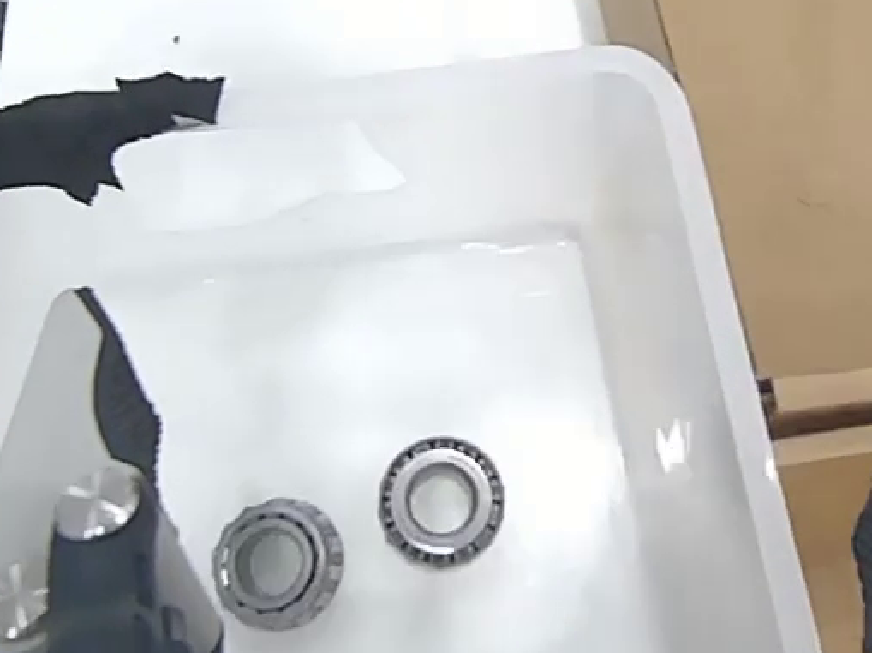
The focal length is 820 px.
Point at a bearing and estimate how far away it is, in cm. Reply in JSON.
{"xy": [276, 568], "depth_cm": 24.6}
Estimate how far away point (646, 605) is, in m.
0.250
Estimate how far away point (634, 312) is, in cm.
26.2
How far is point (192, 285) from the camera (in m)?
0.279
